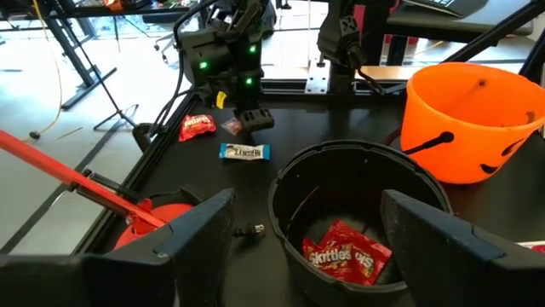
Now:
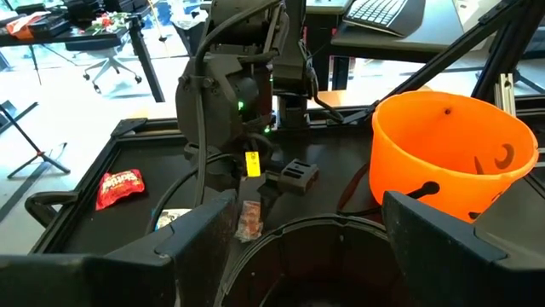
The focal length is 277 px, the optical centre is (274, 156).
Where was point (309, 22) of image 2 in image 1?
[366, 1]
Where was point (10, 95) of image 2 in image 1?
[96, 60]
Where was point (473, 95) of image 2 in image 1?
[520, 75]
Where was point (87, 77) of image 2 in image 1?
[157, 47]
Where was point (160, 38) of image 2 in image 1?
hidden
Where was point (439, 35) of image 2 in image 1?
[499, 16]
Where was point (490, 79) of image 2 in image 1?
[538, 59]
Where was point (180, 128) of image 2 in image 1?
moved
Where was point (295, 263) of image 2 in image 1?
[328, 179]
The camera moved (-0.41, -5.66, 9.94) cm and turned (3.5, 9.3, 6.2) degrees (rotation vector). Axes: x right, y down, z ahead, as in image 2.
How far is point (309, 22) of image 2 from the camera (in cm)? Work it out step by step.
In image 1: (366, 1)
Lens distortion: small
With the camera's turn undone = (366, 1) rotated by (-3.5, -9.3, -6.2) degrees = (301, 21)
Parallax in x = 301 − 309 = -8 px, too small to triangulate
Depth by eye ≈ 78.1 cm
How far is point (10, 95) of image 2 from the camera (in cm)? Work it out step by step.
In image 1: (96, 60)
Lens distortion: small
With the camera's turn undone = (96, 60) rotated by (-3.5, -9.3, -6.2) degrees = (19, 92)
Parallax in x = 19 − 10 = 9 px, too small to triangulate
Depth by eye ≈ 262.0 cm
